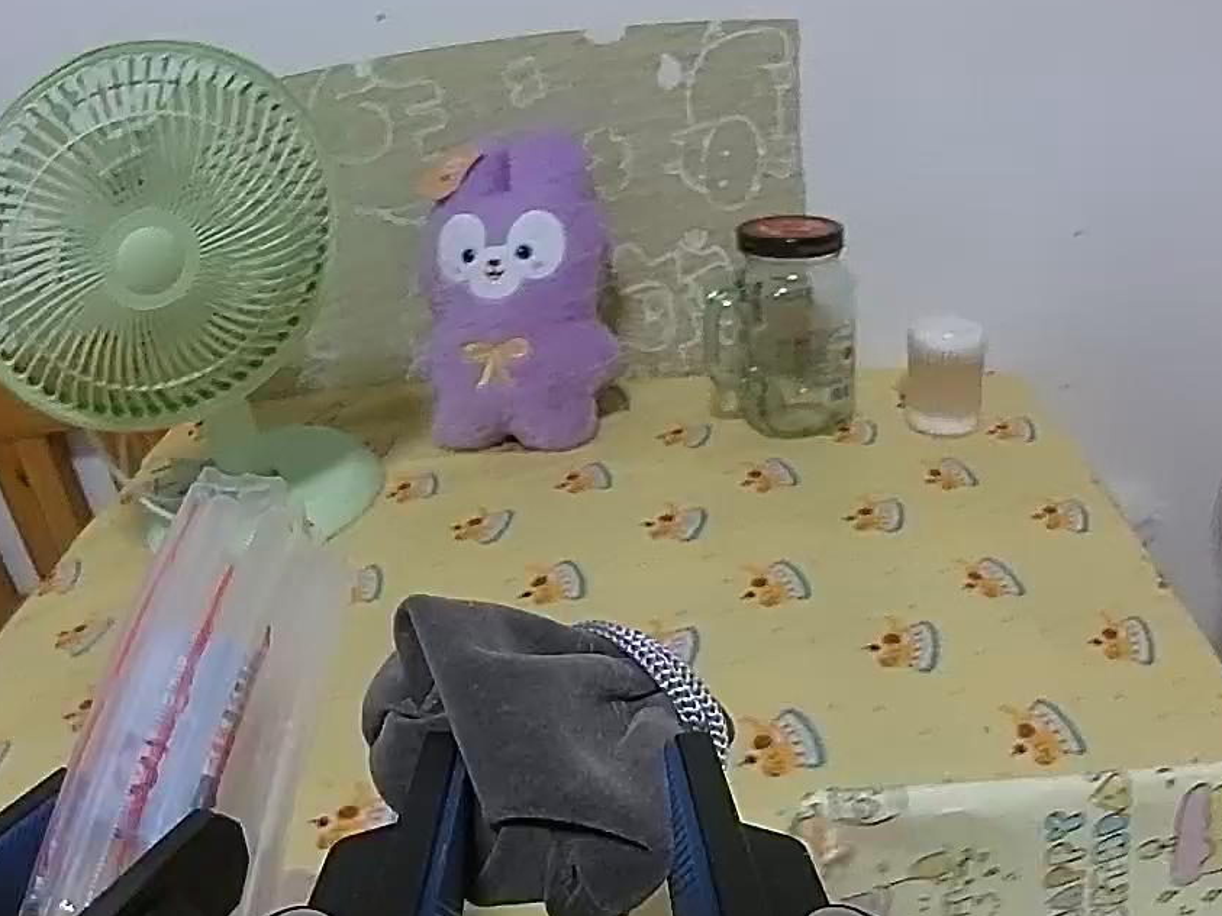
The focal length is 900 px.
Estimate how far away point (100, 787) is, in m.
0.131
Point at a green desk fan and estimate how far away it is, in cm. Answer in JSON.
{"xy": [139, 219], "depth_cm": 38.8}
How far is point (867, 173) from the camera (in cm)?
60.4
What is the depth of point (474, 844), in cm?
11.1
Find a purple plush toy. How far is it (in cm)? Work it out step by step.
Position in the image: (518, 350)
Edge pixels: (426, 290), (599, 290)
Size in the image = 599 − 426 = 173 px
True size ≈ 12.1 cm
Depth = focal length × true size ÷ size in the image = 900 × 12.1 ÷ 173 = 62.9 cm
